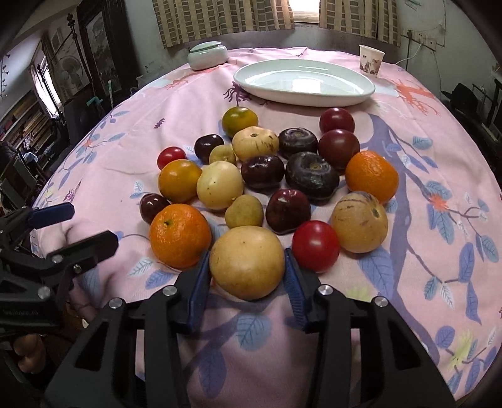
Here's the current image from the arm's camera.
Down or up in the picture: which way must the white jar go to end up at the large yellow fruit at (246, 258)?
Answer:
Down.
Along the camera's depth axis, is the large yellow fruit at (246, 258) farther or closer than the white jar?
Answer:
Closer.
Would a 63 millimeters gap between the fingers be too small for the large yellow fruit at (246, 258)?
Answer:
No.
